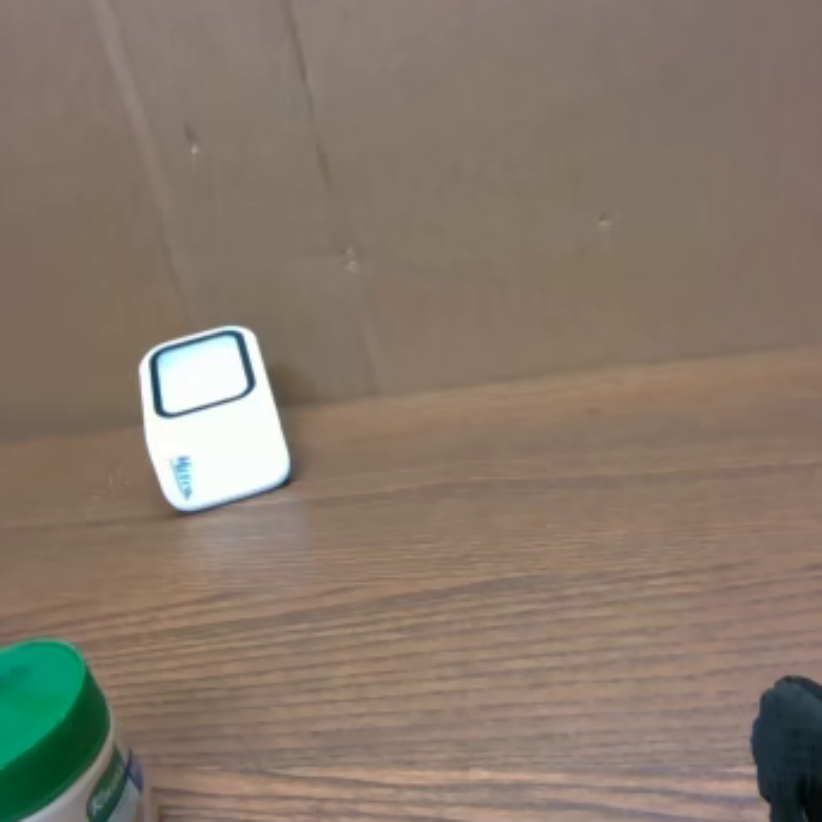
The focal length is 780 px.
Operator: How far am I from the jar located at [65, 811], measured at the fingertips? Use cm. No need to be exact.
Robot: Distance from the claw tips to the jar located at [65, 811] is estimated at 21 cm.
